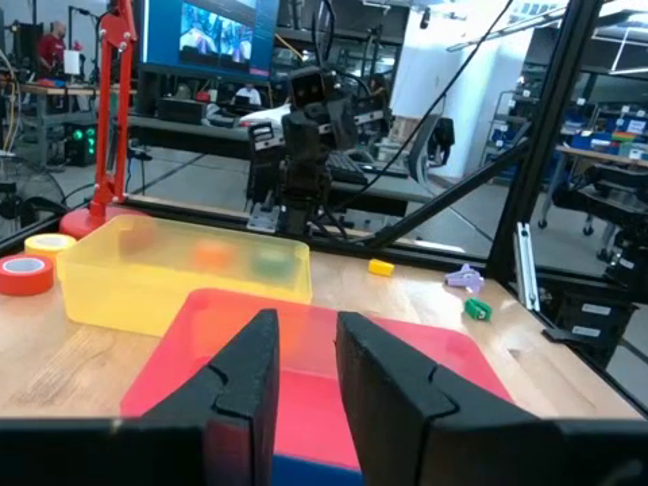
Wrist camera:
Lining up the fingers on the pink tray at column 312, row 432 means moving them 2.7 centimeters right and 19.8 centimeters down.
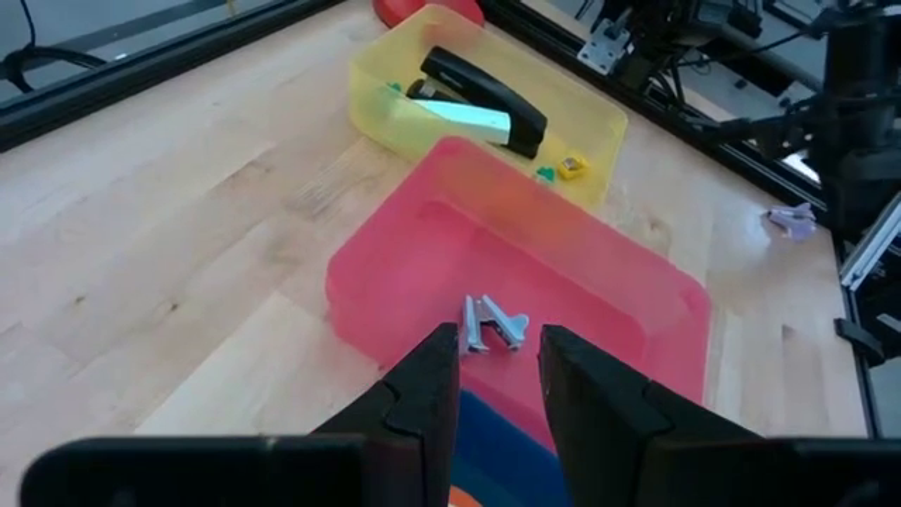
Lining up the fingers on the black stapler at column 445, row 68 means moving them 2.0 centimeters left and 7.9 centimeters up.
